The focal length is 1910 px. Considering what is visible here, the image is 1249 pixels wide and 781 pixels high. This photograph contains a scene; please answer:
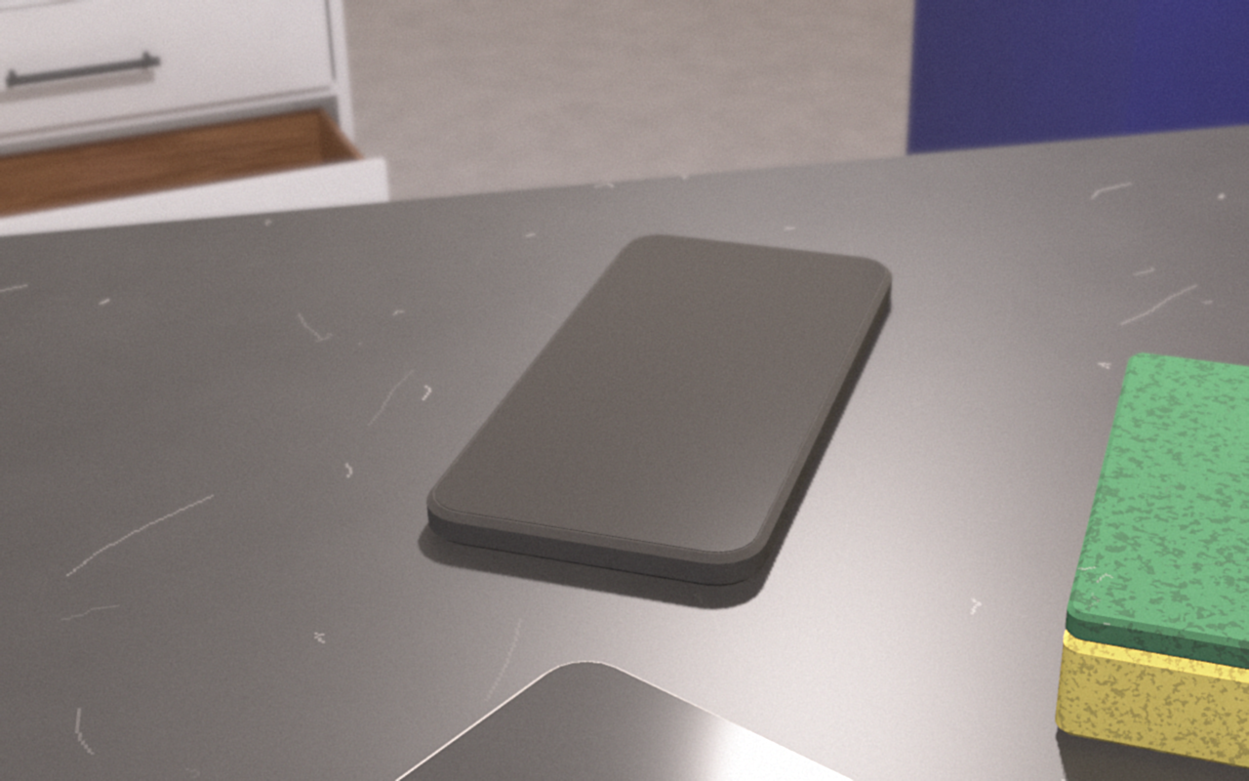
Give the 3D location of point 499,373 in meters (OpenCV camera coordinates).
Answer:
(-0.032, -0.004, 0.484)

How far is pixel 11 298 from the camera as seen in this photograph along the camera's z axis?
1.734 feet

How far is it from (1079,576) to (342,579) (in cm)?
15.2

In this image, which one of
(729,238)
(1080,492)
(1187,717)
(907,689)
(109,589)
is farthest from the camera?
(729,238)

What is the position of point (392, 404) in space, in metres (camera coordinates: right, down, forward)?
(-0.057, 0.003, 0.470)

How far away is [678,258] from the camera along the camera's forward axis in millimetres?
524

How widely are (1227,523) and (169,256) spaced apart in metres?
0.316

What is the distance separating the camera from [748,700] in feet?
1.193

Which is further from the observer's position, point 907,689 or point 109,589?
point 109,589

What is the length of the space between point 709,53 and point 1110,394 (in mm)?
2886

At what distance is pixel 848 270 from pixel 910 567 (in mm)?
132

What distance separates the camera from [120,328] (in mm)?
510

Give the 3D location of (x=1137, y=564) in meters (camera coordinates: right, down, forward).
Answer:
(0.094, 0.032, 0.352)

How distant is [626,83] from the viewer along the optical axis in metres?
3.164

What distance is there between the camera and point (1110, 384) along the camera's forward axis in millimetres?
473

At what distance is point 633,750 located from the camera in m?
0.338

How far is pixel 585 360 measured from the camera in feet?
1.545

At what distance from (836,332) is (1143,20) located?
122.8cm

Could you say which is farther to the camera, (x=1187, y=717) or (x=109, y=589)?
(x=109, y=589)

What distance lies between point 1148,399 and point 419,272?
0.712ft

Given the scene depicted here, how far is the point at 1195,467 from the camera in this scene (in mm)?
382

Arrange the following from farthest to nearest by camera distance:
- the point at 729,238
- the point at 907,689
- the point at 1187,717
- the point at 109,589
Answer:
the point at 729,238 → the point at 109,589 → the point at 907,689 → the point at 1187,717
